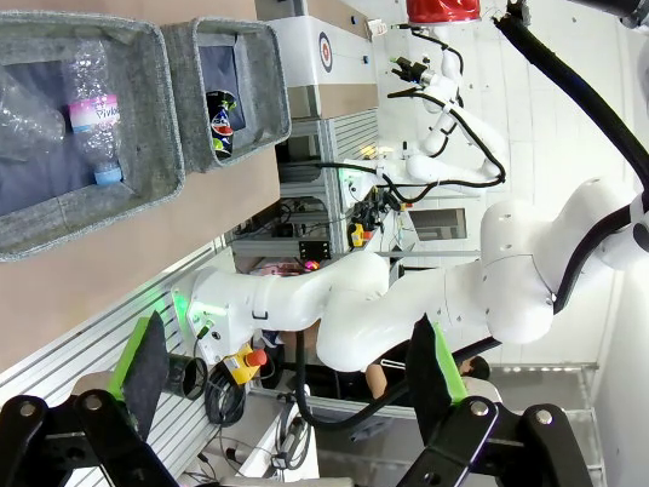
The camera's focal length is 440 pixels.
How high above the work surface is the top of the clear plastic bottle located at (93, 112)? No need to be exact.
About 0.06 metres.
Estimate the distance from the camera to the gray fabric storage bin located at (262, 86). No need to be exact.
About 0.83 metres.
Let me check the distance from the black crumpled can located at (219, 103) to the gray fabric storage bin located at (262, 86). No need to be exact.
About 0.17 metres.
